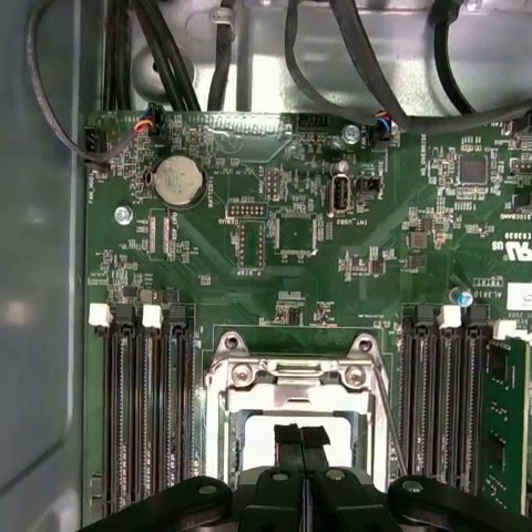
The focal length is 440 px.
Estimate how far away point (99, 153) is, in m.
0.172
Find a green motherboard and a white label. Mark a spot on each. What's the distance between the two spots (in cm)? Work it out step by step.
Green motherboard: pixel (299, 233), depth ≈ 18.4 cm
White label: pixel (521, 293), depth ≈ 18.4 cm
Difference across the image ≈ 9.7 cm
Depth difference = 18.4 - 18.4 = 0.0 cm
Total distance = √(difference across the image² + depth difference²) = √(9.7² + 0.0²) = 9.7 cm
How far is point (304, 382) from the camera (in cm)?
17.8
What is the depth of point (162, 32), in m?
0.190
